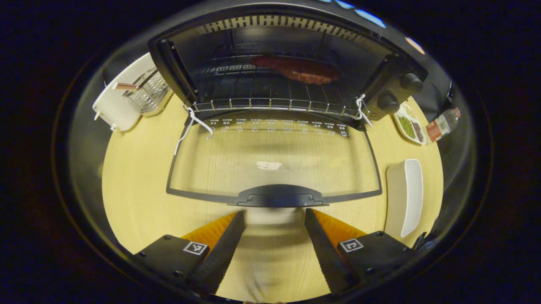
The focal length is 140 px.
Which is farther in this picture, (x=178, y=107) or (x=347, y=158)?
(x=178, y=107)

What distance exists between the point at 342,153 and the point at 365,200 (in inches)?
3.69

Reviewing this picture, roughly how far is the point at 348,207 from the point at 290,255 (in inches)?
4.36

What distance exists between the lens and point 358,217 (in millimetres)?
150

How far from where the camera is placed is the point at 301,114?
0.690 ft

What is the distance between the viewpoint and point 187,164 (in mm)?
176

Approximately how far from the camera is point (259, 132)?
0.643 ft

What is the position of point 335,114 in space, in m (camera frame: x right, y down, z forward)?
(0.098, -0.070, 0.179)

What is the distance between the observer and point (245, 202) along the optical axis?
14.4 centimetres

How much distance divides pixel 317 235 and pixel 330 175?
4.06 inches

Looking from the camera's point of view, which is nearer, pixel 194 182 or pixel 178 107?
pixel 194 182

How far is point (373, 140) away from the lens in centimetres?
20.1

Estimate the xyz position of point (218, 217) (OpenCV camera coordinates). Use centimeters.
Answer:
(-6.8, 9.2, 15.0)

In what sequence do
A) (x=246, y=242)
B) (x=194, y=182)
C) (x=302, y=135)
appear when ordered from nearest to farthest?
1. (x=246, y=242)
2. (x=194, y=182)
3. (x=302, y=135)

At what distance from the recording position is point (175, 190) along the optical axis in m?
0.160

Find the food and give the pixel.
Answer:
[302,69]

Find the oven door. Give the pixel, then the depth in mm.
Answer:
(274, 163), 179 mm

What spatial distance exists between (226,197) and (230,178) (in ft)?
0.096

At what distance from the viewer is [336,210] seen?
157 mm
